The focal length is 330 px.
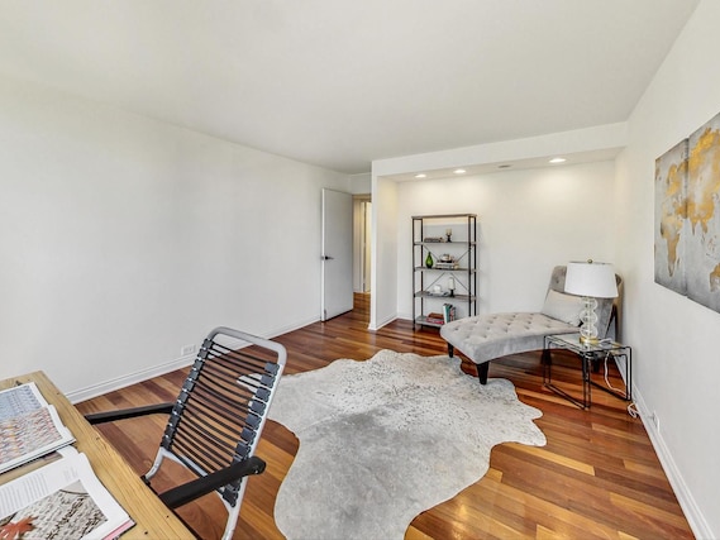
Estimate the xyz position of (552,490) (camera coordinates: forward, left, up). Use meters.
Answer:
(1.72, -1.01, -1.16)

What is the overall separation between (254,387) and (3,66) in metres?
2.74

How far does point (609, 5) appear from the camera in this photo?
1551 millimetres

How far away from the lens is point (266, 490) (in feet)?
5.72

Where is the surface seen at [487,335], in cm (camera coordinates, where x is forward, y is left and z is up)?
(303, -118, -61)

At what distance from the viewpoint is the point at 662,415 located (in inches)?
77.2

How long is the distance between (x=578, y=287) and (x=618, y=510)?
4.97 feet

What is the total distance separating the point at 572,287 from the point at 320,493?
2356 millimetres

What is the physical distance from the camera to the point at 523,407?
8.34ft

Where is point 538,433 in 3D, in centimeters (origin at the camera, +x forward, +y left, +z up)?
(222, -121, -110)

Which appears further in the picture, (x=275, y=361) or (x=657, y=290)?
(x=657, y=290)

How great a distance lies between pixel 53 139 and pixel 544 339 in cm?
428

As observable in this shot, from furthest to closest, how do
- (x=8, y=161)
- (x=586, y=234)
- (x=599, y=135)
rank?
(x=586, y=234), (x=599, y=135), (x=8, y=161)

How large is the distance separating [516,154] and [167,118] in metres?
3.49

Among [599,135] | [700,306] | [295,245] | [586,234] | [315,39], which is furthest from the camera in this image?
[295,245]

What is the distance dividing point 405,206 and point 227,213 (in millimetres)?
2601

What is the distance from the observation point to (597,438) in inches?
84.8

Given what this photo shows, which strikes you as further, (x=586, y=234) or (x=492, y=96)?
(x=586, y=234)

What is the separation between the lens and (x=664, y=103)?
6.60ft

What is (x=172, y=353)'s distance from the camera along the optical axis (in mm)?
3259

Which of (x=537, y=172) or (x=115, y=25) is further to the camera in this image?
(x=537, y=172)

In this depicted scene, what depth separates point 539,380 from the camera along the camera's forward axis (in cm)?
304

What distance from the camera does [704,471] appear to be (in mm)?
1424
